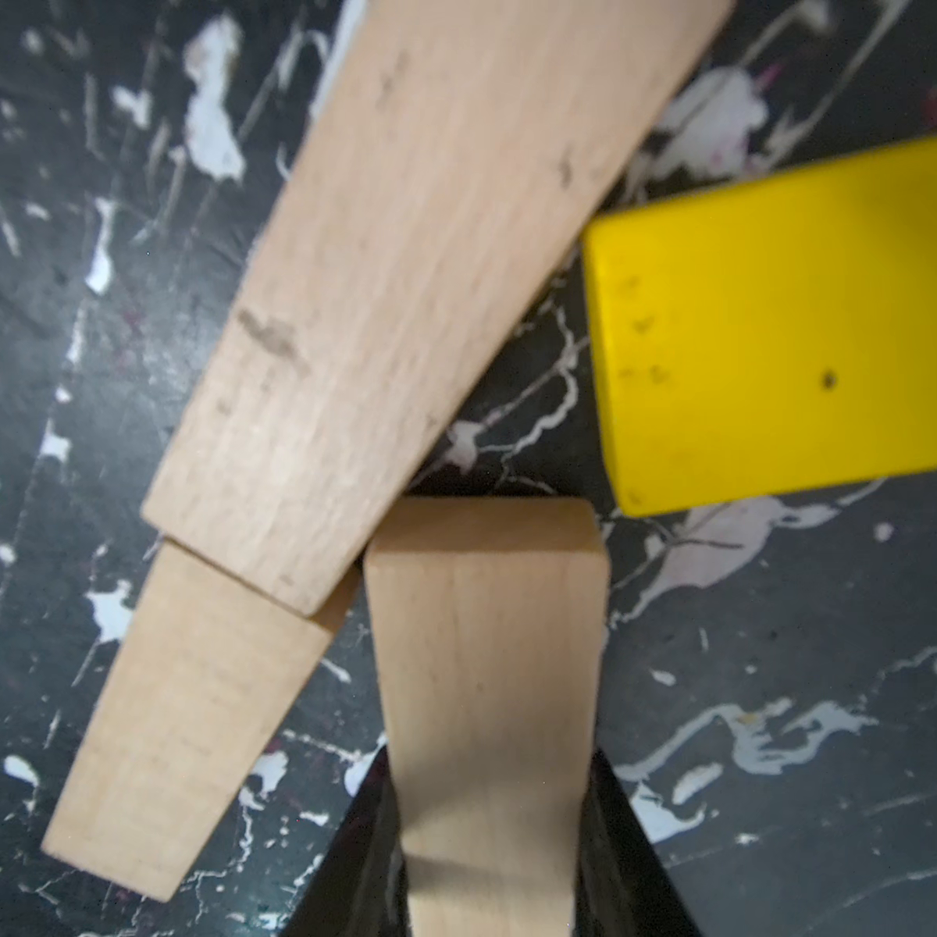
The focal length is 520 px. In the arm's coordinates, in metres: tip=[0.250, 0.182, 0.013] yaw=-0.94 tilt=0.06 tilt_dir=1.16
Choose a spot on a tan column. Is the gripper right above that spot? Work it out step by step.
Tan column: at (421, 284)
Spot straight below the gripper: (501, 774)
Gap right in the picture ≈ -0.008 m
Gap up in the picture ≈ 0.079 m
Picture right, in the arm's axes = (cos(yaw), sin(yaw)) = (cos(-0.94), sin(-0.94)) = (0.590, -0.808)
Picture up, in the arm's axes = (-sin(yaw), cos(yaw)) = (0.808, 0.590)
Move = gap right * picture right + gap up * picture up = -0.008 * (0.590, -0.808) + 0.079 * (0.808, 0.590) = (0.059, 0.053) m
Goal = tip + move = (0.250, 0.182) + (0.059, 0.053) = (0.309, 0.235) m
Length of the move = sqrt(0.059^2 + 0.053^2) = 0.079 m
Lined up (within 0.02 m)? 0.079 >= 0.02, so no
